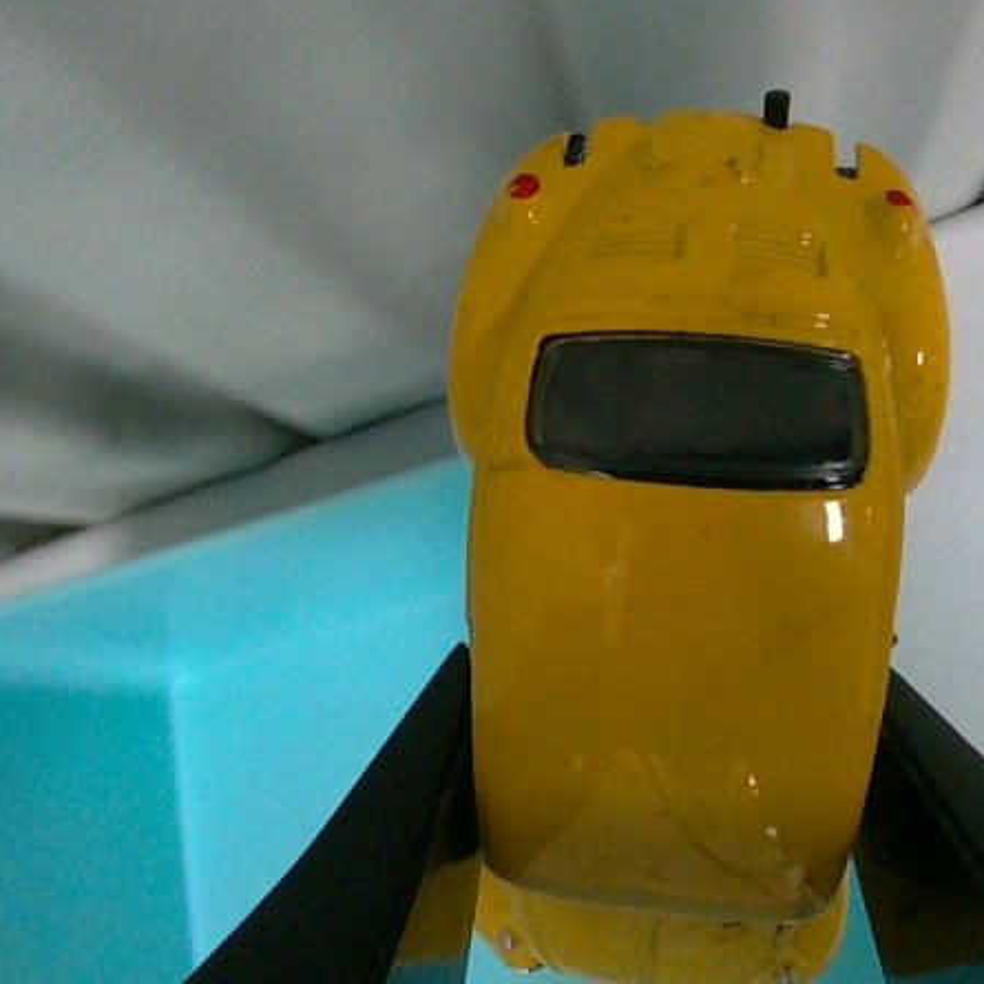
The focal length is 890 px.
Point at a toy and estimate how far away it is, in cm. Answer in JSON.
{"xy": [686, 655], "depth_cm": 7.0}
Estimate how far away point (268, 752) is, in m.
0.317
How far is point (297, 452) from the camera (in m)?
0.343
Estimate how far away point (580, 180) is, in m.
0.082
